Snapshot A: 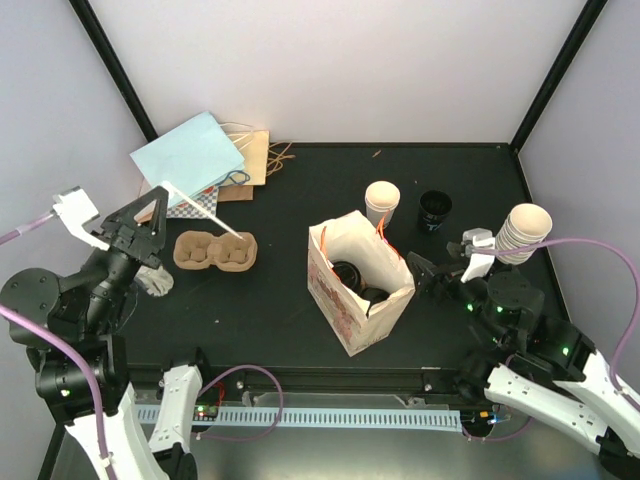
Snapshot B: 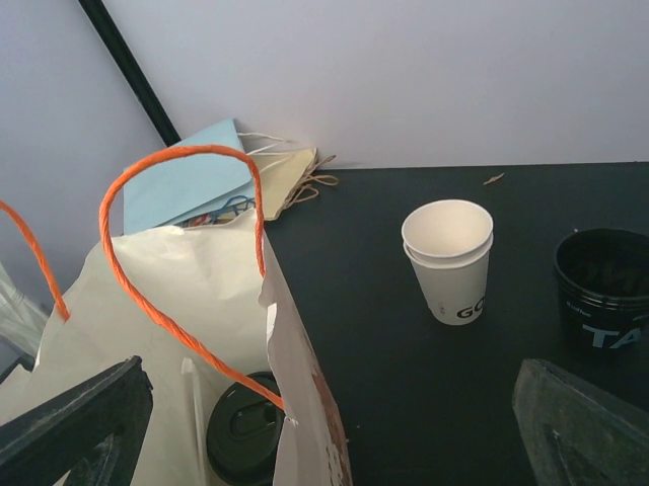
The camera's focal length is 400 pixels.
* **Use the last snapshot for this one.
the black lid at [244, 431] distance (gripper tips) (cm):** 25
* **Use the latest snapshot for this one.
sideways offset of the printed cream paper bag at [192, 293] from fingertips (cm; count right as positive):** -10
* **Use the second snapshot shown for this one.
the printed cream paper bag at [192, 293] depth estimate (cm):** 30
